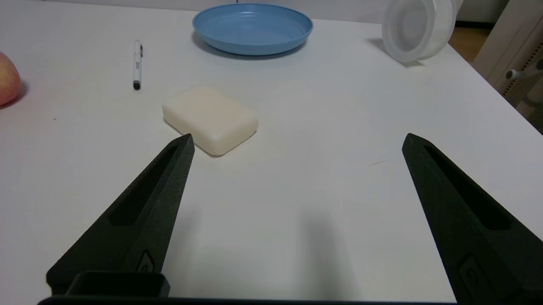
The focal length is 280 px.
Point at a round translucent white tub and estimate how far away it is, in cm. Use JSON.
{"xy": [418, 27], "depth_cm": 41.0}
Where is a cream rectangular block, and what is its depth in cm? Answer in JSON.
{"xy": [211, 120], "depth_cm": 26.2}
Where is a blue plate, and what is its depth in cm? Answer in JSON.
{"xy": [253, 28], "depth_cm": 50.3}
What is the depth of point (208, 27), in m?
0.470
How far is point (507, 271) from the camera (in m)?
0.062
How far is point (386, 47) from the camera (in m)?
0.459
